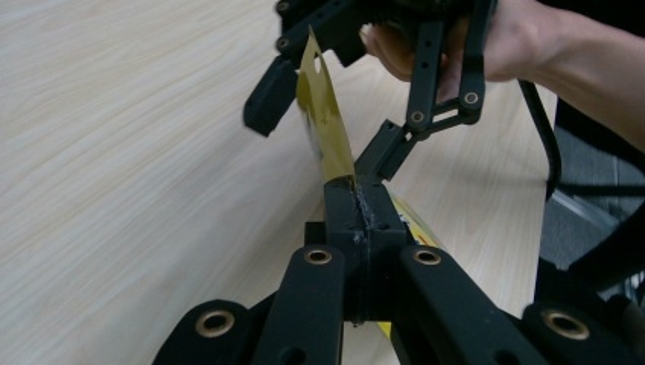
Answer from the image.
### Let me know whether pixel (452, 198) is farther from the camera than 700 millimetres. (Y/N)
N

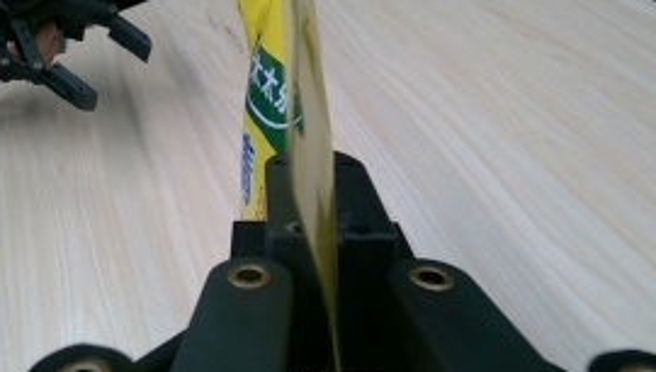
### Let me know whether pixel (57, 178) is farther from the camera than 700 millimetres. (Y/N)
N

